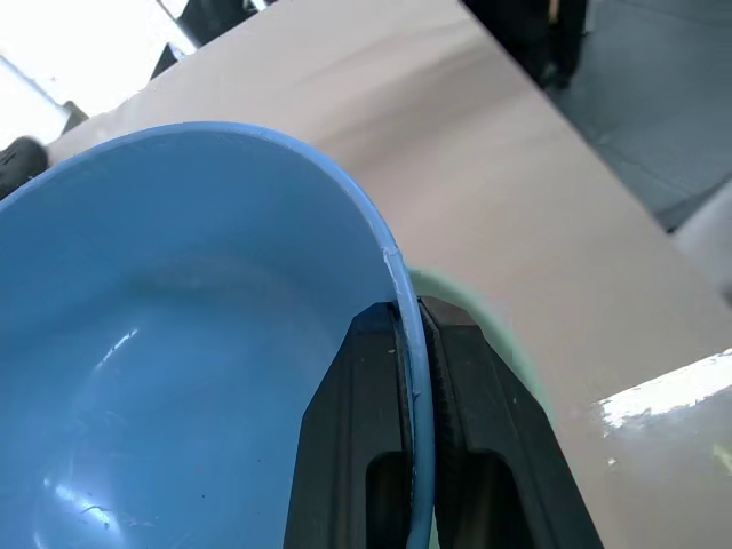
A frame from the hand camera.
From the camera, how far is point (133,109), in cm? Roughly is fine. 55 centimetres
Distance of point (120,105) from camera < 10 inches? No
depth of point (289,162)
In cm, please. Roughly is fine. 10 centimetres
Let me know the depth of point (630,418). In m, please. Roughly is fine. 0.16 metres
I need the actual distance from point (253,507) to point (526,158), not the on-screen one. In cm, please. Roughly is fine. 21 centimetres
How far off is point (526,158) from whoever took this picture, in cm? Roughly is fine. 25 centimetres
